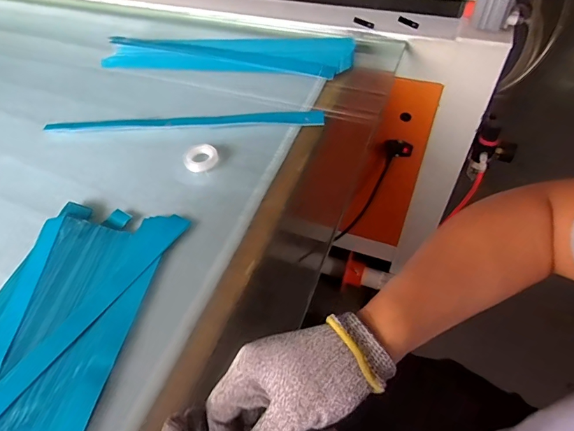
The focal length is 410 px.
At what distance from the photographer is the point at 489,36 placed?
25.53 inches

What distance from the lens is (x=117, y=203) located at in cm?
48.6

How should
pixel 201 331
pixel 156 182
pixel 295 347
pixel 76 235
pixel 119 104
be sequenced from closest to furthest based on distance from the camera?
pixel 295 347 → pixel 201 331 → pixel 76 235 → pixel 156 182 → pixel 119 104

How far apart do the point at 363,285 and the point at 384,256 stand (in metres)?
0.11

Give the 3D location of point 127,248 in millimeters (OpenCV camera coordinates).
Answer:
(-169, 35, 425)

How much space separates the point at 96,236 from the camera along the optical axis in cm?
43.1

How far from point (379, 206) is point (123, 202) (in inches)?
26.24

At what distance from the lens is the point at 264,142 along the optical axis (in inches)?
21.21

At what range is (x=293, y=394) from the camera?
255 mm

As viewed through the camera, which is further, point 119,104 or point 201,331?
point 119,104

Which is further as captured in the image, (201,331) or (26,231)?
(26,231)

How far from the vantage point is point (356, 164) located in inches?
36.33

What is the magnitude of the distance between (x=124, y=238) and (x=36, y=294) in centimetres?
9.8

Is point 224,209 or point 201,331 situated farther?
point 224,209

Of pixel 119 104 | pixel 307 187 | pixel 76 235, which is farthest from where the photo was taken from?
pixel 307 187

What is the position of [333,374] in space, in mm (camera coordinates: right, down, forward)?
(29, 100, 256)

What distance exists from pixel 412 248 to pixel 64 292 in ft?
3.10

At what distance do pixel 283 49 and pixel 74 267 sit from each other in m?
0.47

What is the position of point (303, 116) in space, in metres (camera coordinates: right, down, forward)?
(0.023, -0.135, 0.558)

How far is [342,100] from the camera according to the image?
32.04 inches

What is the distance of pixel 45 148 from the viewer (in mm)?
548

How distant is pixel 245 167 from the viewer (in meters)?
0.52

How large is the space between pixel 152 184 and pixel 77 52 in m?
0.39
